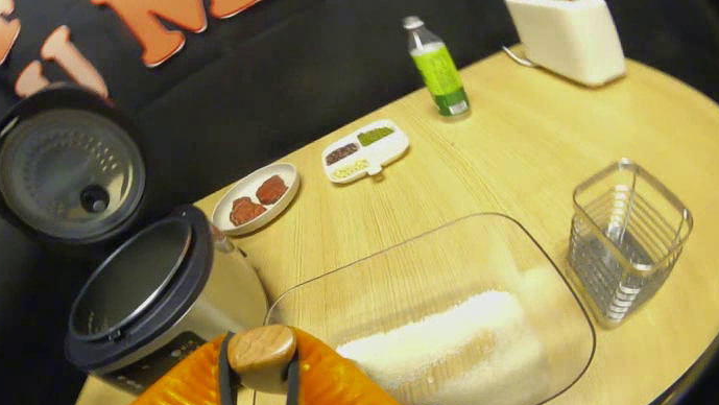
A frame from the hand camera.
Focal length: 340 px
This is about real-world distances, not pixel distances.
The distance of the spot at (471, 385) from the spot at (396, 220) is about two hundred seventy-two millimetres.
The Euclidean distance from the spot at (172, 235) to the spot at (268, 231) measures two hundred forty-three millimetres.
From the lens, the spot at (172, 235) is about three hundred thirty millimetres away.
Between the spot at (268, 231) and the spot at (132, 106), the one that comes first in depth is the spot at (268, 231).
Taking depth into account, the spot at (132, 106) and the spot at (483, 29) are nine hundred thirteen millimetres apart.
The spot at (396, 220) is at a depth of four hundred fifty-two millimetres.
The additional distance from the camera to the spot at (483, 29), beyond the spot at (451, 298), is three hundred sixty-seven millimetres.
